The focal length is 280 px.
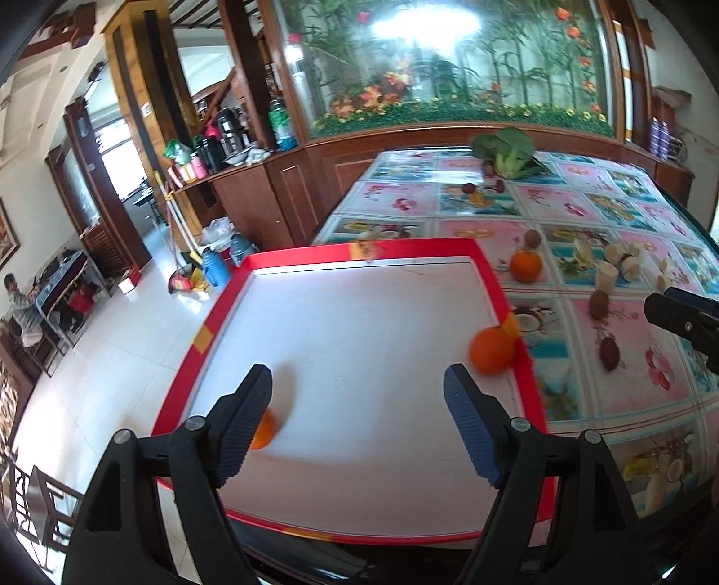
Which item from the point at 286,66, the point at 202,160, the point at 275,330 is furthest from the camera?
the point at 202,160

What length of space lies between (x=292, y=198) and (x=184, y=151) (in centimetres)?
84.4

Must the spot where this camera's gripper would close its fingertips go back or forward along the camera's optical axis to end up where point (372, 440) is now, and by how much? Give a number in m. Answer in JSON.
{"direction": "forward", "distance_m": 0.027}

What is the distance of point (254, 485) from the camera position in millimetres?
141

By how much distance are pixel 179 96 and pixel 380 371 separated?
89.53 inches

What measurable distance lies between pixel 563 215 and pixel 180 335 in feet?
6.17

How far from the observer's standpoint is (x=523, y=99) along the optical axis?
90.5cm

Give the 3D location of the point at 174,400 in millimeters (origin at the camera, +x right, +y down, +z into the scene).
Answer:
(-152, 86, 183)

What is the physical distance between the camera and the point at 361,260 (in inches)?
11.65

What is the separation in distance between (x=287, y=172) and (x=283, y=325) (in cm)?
133.8

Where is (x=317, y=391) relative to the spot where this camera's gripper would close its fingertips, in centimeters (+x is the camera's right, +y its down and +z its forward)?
(-2.8, 3.3, 6.0)

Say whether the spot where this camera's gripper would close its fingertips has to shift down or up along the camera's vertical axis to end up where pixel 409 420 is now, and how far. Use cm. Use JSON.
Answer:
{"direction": "down", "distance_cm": 4.5}

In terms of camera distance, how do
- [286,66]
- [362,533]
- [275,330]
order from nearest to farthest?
[362,533], [275,330], [286,66]

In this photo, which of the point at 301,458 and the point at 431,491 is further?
the point at 301,458

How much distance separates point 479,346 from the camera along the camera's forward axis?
167mm

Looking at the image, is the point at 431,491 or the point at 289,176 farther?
the point at 289,176

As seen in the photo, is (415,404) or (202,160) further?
(202,160)

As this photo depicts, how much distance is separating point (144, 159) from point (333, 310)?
2200 millimetres

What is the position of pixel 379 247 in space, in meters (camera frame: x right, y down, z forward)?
(0.024, -0.052, 0.286)

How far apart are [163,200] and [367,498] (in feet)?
7.23

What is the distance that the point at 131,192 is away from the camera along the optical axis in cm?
311.1

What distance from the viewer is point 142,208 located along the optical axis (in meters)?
3.16

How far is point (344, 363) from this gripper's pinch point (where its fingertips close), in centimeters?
7.8

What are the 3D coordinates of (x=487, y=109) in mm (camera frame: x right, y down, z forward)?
(631, -906, 1000)

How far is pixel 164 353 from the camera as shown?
4.588 feet

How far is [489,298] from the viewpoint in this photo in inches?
8.84

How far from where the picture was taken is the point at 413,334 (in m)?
0.22
